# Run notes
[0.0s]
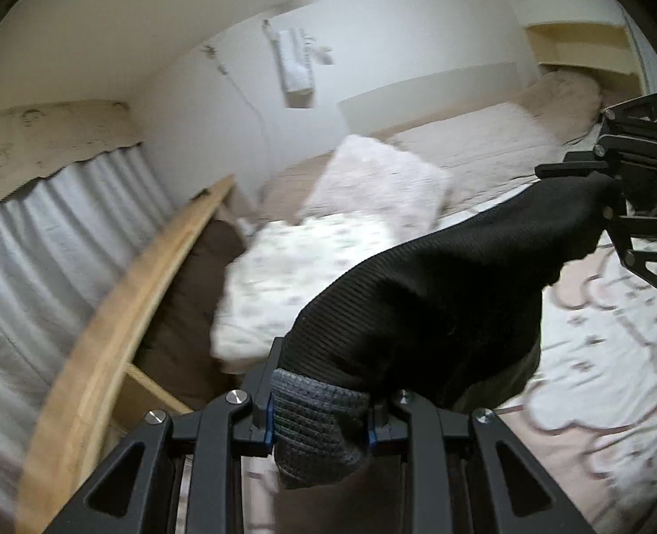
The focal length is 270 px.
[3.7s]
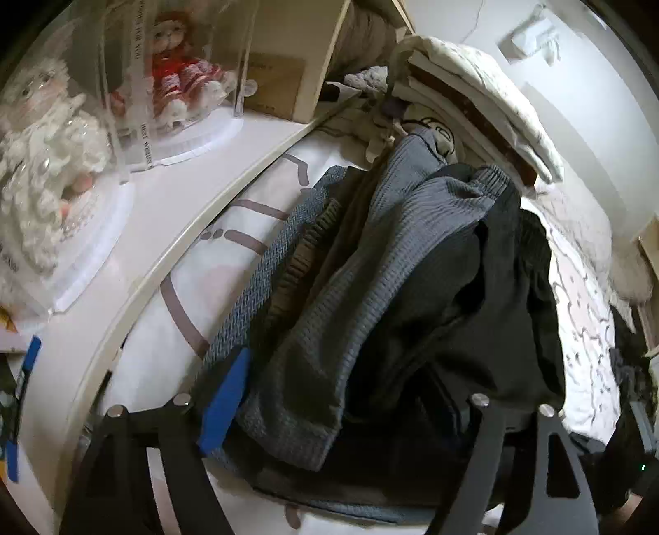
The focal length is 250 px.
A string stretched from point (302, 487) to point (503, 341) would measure 5 in.
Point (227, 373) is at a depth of 3 in.
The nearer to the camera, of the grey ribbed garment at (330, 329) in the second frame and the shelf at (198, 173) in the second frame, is the grey ribbed garment.
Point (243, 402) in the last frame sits 4 in from the camera.
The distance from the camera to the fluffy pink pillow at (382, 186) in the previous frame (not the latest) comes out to 27 in.
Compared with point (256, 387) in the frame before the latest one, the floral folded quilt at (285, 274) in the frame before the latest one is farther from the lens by 12 in.
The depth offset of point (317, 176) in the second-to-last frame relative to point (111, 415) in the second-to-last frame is 23 in.
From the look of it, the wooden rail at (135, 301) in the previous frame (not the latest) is 13 in from the camera.
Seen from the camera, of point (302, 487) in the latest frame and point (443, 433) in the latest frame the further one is point (302, 487) in the latest frame.
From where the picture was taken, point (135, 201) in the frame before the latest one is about 32 in away.
